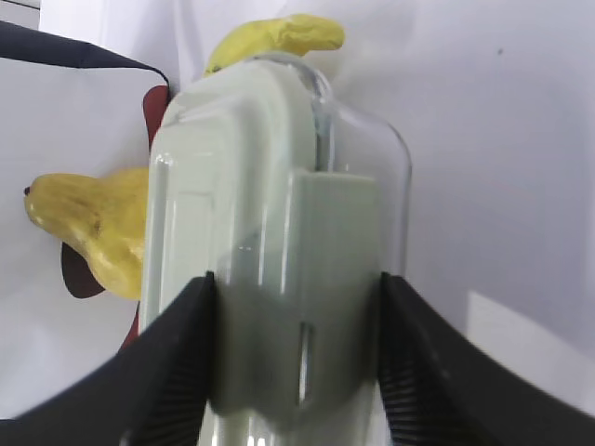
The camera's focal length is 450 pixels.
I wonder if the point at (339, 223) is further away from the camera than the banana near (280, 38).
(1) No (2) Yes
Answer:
(1)
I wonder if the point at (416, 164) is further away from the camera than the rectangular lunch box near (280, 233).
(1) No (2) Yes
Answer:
(2)
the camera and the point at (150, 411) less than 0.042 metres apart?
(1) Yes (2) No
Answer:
(2)
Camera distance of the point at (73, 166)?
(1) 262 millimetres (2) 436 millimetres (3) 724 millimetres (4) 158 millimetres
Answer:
(1)
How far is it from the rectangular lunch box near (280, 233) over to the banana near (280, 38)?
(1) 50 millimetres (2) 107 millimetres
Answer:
(2)
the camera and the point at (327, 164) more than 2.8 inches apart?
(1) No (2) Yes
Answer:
(2)
